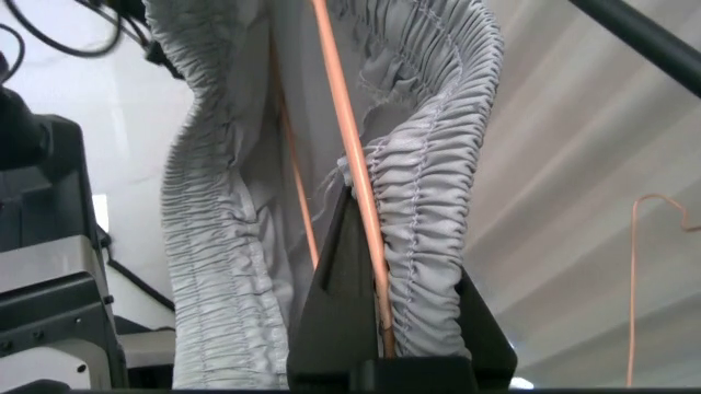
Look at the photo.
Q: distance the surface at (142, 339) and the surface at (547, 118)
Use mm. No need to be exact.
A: 1240 millimetres
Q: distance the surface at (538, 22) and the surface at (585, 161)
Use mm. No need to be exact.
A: 429 millimetres
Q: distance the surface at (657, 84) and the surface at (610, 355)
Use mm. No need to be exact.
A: 748 millimetres
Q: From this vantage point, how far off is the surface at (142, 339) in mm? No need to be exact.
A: 797 millimetres
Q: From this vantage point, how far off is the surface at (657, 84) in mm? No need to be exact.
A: 828 millimetres
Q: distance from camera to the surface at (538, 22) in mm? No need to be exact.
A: 1032 millimetres
